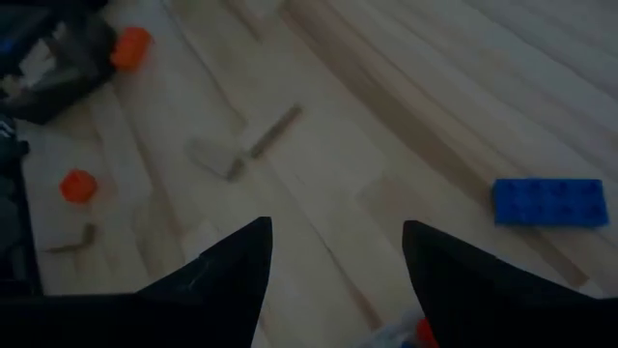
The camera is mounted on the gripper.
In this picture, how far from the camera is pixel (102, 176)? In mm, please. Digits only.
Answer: 418
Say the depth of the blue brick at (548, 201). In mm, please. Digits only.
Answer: 220
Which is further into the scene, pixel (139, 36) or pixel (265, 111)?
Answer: pixel (139, 36)
